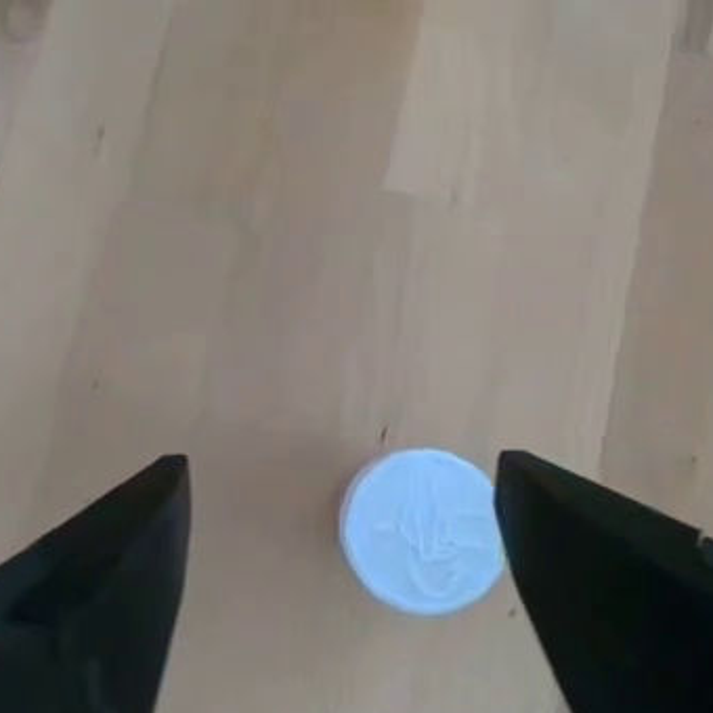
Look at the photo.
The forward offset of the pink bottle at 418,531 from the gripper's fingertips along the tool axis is 4 centimeters.
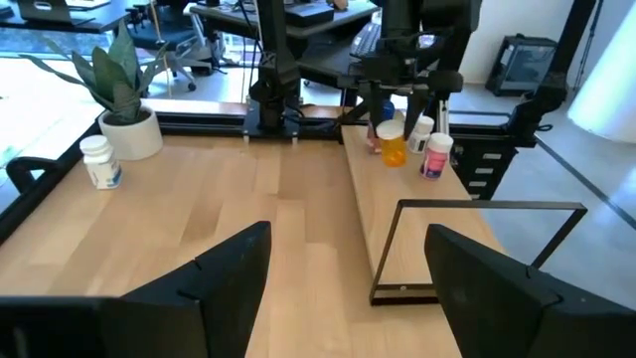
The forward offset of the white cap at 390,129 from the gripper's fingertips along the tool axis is 43 centimeters.
